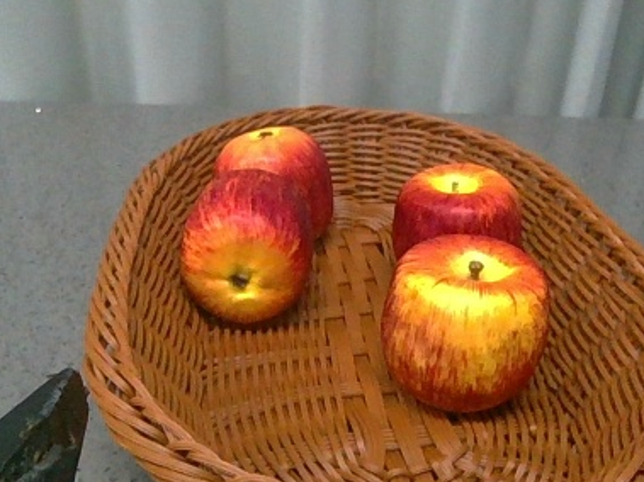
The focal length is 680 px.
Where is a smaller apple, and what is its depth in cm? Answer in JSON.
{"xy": [456, 197], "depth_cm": 33.5}
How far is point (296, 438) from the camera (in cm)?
27.1
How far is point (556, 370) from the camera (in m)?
0.304
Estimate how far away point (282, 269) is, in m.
0.320
